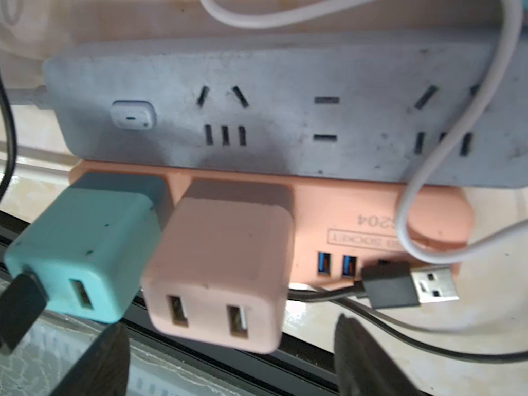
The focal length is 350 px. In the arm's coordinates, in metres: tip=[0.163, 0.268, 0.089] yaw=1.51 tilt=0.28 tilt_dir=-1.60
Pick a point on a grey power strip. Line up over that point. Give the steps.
Grey power strip: pixel (309, 117)
Where the gripper would land: (238, 327)
Offset right in the image: about 0.011 m
Offset up in the image: about 0.045 m
Image right, in the arm's axes = (cos(yaw), sin(yaw)) = (cos(1.51), sin(1.51)) = (0.061, 0.998)
Image up, in the arm's axes = (-sin(yaw), cos(yaw)) = (-0.998, 0.061)
Move = offset right * image right + offset up * image up = 0.011 * (0.061, 0.998) + 0.045 * (-0.998, 0.061) = (-0.044, 0.014) m
Target = tip + move = (0.163, 0.268) + (-0.044, 0.014) = (0.119, 0.282) m
Length of the move = sqrt((-0.044)^2 + 0.014^2) = 0.046 m
Lined up before the move (within 0.02 m)? 0.046 >= 0.02, so no
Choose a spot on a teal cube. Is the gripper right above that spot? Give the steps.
Teal cube: pixel (89, 255)
Where the gripper would land: (238, 327)
Offset right in the image: about -0.050 m
Offset up in the image: about 0.011 m
Image right, in the arm's axes = (cos(yaw), sin(yaw)) = (cos(1.51), sin(1.51)) = (0.061, 0.998)
Image up, in the arm's axes = (-sin(yaw), cos(yaw)) = (-0.998, 0.061)
Move = offset right * image right + offset up * image up = -0.050 * (0.061, 0.998) + 0.011 * (-0.998, 0.061) = (-0.014, -0.049) m
Target = tip + move = (0.163, 0.268) + (-0.014, -0.049) = (0.149, 0.219) m
Length of the move = sqrt((-0.014)^2 + (-0.049)^2) = 0.051 m
Lined up (within 0.02 m)? 0.051 >= 0.02, so no
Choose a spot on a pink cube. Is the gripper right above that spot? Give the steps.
Pink cube: pixel (216, 272)
Where the gripper would land: (238, 327)
Offset right in the image: about -0.008 m
Offset up in the image: about 0.015 m
Image right, in the arm's axes = (cos(yaw), sin(yaw)) = (cos(1.51), sin(1.51)) = (0.061, 0.998)
Image up, in the arm's axes = (-sin(yaw), cos(yaw)) = (-0.998, 0.061)
Move = offset right * image right + offset up * image up = -0.008 * (0.061, 0.998) + 0.015 * (-0.998, 0.061) = (-0.015, -0.007) m
Target = tip + move = (0.163, 0.268) + (-0.015, -0.007) = (0.148, 0.261) m
Length of the move = sqrt((-0.015)^2 + (-0.007)^2) = 0.017 m
Lined up (within 0.02 m)? 0.017 < 0.02, so yes
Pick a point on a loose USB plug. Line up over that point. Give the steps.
Loose USB plug: pixel (416, 286)
Where the gripper would land: (238, 327)
Offset right in the image: about 0.056 m
Offset up in the image: about -0.009 m, ignoring height (the point only appears above the landing spot because of the viewpoint)
Image right, in the arm's axes = (cos(yaw), sin(yaw)) = (cos(1.51), sin(1.51)) = (0.061, 0.998)
Image up, in the arm's axes = (-sin(yaw), cos(yaw)) = (-0.998, 0.061)
Move = offset right * image right + offset up * image up = 0.056 * (0.061, 0.998) + (-0.009) * (-0.998, 0.061) = (0.012, 0.055) m
Target = tip + move = (0.163, 0.268) + (0.012, 0.055) = (0.175, 0.323) m
Length of the move = sqrt(0.012^2 + 0.055^2) = 0.056 m
Lined up before the move (within 0.02 m)? 0.056 >= 0.02, so no
